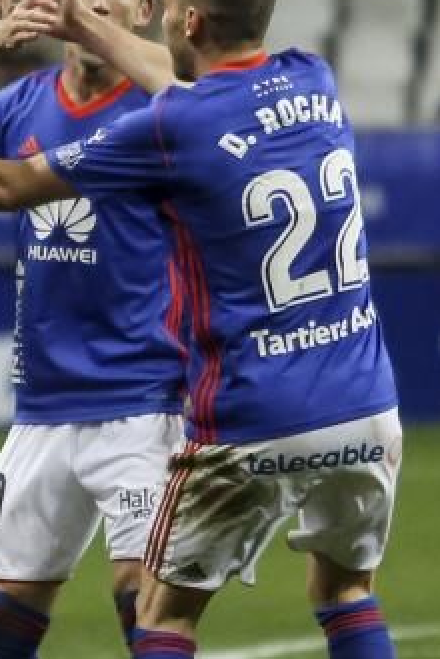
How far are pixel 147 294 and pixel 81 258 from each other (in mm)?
188

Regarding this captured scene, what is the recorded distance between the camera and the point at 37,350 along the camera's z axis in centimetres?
1582

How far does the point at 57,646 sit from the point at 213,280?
33.3ft

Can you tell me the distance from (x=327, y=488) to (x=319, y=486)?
18 millimetres

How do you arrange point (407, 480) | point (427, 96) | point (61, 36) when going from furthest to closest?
point (427, 96) > point (407, 480) > point (61, 36)

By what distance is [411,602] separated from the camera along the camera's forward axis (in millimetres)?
26297

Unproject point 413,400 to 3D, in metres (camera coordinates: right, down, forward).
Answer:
(1.18, 0.44, 40.49)

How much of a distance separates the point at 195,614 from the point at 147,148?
3.55ft

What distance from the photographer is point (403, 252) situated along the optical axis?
40.3 meters

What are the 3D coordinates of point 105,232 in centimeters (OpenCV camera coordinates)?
(-28, -23, 1584)

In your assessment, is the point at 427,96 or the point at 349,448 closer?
the point at 349,448

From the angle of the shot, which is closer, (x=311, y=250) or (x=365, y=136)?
(x=311, y=250)

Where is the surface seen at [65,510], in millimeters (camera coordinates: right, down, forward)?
(-367, 428, 15625)

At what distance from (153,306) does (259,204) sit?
6.17ft

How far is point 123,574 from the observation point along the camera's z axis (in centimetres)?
1559

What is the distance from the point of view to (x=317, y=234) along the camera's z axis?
14.1 metres

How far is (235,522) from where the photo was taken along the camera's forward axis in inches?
558

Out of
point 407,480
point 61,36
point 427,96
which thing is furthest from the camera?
point 427,96

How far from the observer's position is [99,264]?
51.9 ft

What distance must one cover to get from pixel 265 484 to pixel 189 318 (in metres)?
0.58

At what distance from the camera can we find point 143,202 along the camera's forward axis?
1562 centimetres

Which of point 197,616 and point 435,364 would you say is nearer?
point 197,616

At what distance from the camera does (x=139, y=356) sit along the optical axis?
51.8 ft
